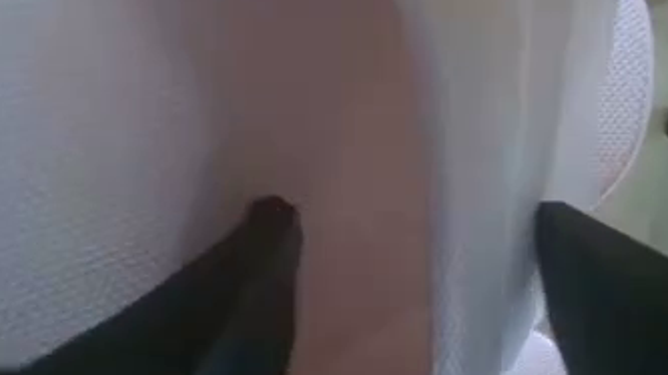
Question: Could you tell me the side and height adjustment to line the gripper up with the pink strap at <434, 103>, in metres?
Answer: Roughly 0.002 metres to the left and 0.028 metres up.

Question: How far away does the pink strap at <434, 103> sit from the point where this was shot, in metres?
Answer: The pink strap at <434, 103> sits about 0.085 metres away.

